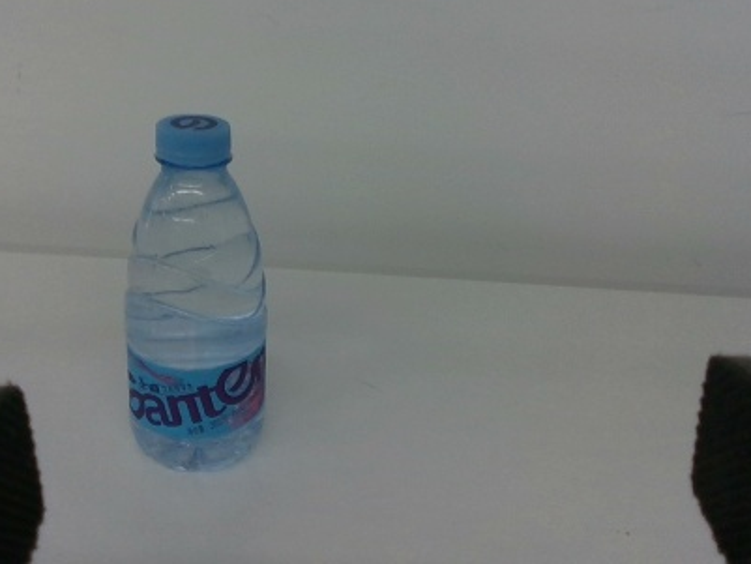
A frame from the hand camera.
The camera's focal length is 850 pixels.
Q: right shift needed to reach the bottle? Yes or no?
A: No.
